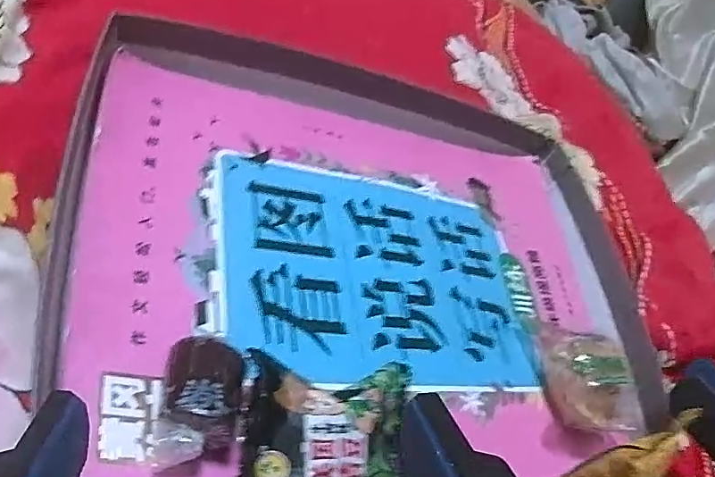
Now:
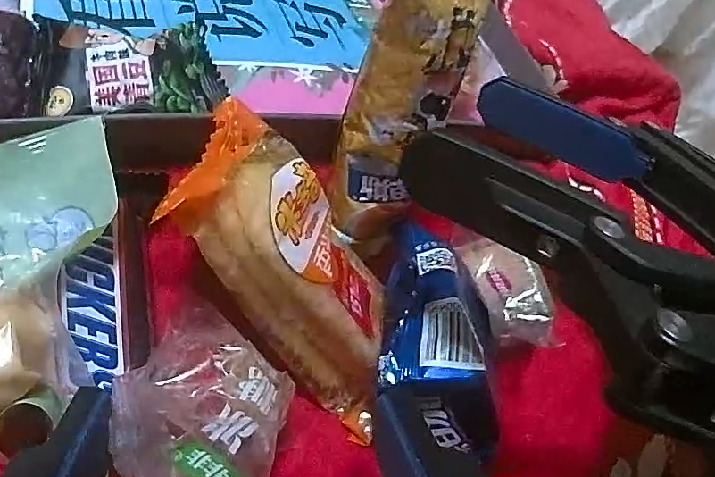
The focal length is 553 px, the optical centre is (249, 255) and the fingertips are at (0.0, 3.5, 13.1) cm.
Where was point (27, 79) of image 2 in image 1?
[241, 436]
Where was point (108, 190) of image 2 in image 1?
out of view
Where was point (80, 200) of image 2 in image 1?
out of view
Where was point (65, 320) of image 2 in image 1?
out of view
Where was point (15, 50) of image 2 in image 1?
[233, 405]
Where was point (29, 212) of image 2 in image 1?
out of view
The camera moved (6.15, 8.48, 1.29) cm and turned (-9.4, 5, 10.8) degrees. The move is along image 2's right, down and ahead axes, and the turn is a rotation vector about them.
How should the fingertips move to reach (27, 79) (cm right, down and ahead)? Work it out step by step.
Match in image 1: (241, 436)
Lens distortion: too large to triangulate
Depth ≈ 15.8 cm
Right of the camera ≈ -7.0 cm
Down from the camera ≈ -5.5 cm
Offset = (right, down, depth) − fingertips = (-7.0, -5.5, 15.8) − (0.0, 3.5, 13.1) = (-7.0, -9.0, 2.7) cm
Between the fingers? no
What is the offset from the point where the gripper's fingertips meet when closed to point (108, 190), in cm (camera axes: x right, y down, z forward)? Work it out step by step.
Match in image 1: out of view, so can't triangulate
Depth ≈ 13.5 cm
Right of the camera = (x − centre x) × depth ÷ focal length = (108 − 249) × 13.5 ÷ 553 = -3.4 cm
Down from the camera = (y − centre y) × depth ÷ focal length = (190 − 255) × 13.5 ÷ 553 = -1.6 cm
Offset = (right, down, depth) − fingertips = (-3.4, -1.6, 13.5) − (0.0, 3.5, 13.1) = (-3.4, -5.1, 0.4) cm
Between the fingers? no
